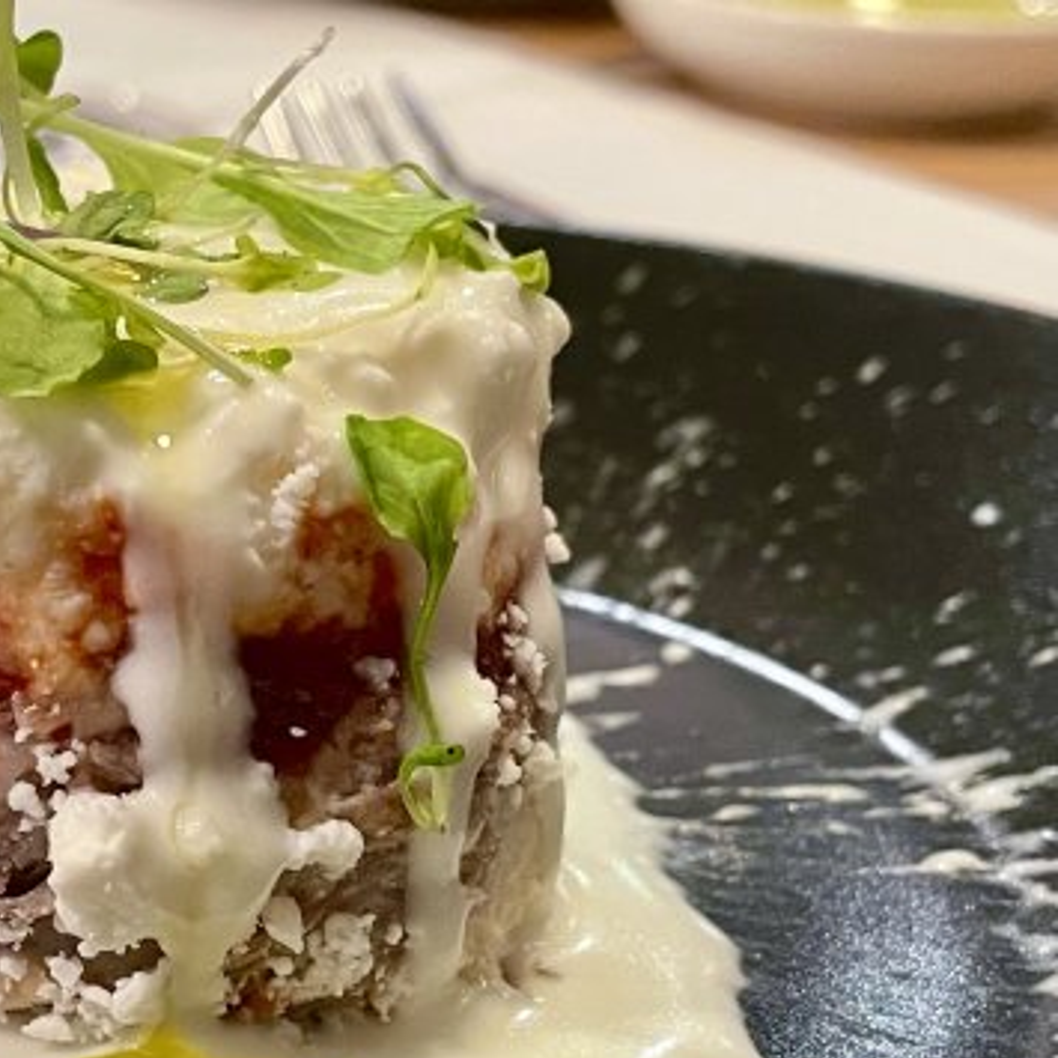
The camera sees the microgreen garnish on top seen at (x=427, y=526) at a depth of 28.8 cm.
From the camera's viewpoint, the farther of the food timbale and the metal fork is the metal fork.
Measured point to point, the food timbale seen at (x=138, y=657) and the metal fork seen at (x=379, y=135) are 26.5 cm apart.
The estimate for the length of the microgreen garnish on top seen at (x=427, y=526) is 3.5 cm.
